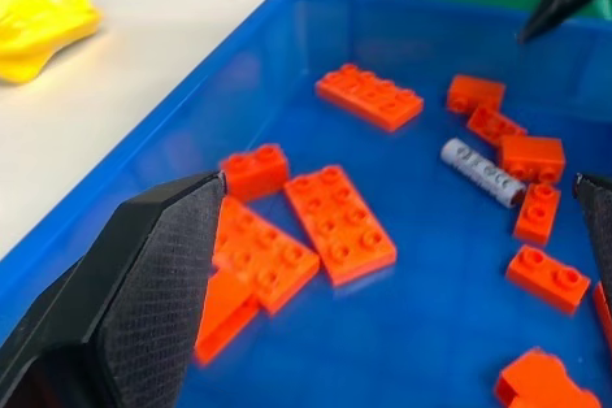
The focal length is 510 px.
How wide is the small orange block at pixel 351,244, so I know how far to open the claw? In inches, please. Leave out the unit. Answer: 1.2
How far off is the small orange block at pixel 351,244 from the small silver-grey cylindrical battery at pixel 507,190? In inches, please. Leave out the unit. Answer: 3.2
